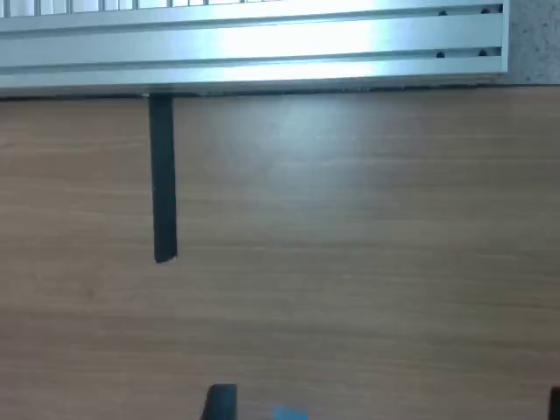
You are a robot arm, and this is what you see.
Can you tell how far pixel (484, 69) is from the camera, in centimeters? Answer: 39.1 cm
From this vantage point, how far off is pixel (528, 45), in centimeters? Answer: 43.2 cm
How long would a straight line from pixel (248, 157) to pixel (347, 164) be, in centimeters? Answer: 9.1 cm
Need depth of pixel (248, 157) from the camera. Use centimeters. Answer: 49.0 cm
I want to know how far pixel (347, 164) is from the camera. Use centimeters. Answer: 47.3 cm
